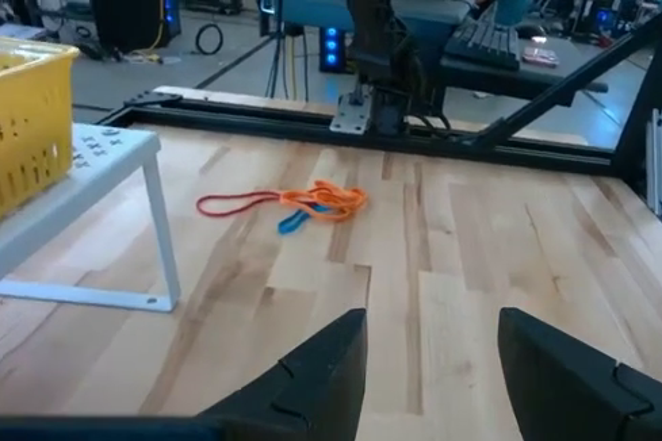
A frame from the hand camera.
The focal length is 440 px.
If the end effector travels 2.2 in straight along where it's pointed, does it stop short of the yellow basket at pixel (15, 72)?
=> Yes.
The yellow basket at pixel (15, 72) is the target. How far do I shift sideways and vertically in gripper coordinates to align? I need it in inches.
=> Left 6.2 in, up 2.4 in.
